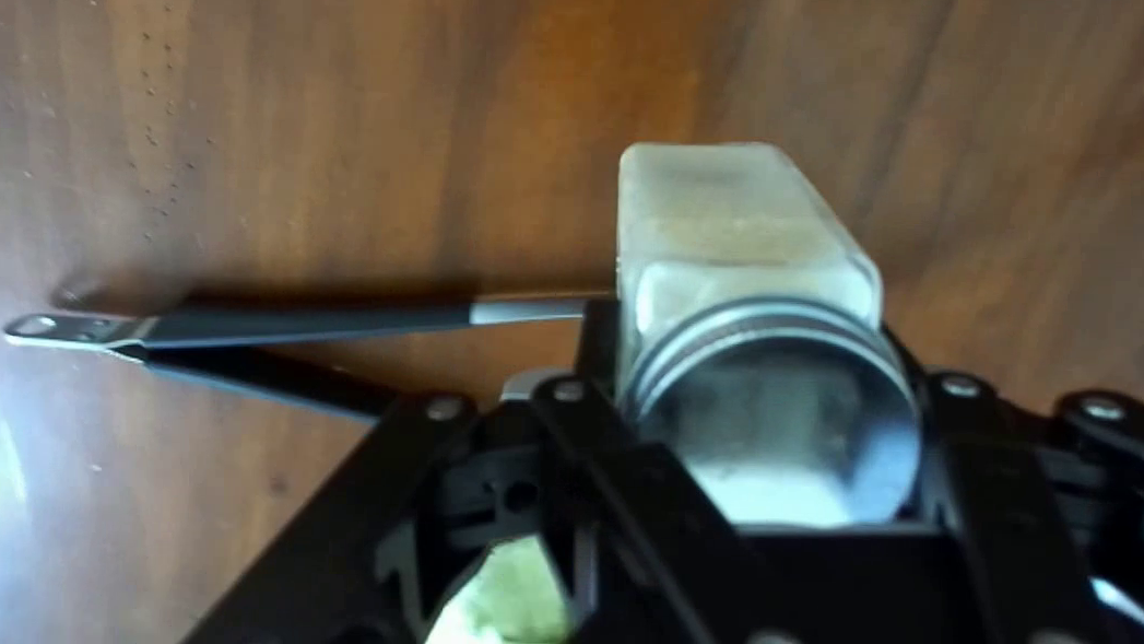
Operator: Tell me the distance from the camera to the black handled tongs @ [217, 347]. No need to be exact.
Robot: approximately 31 cm
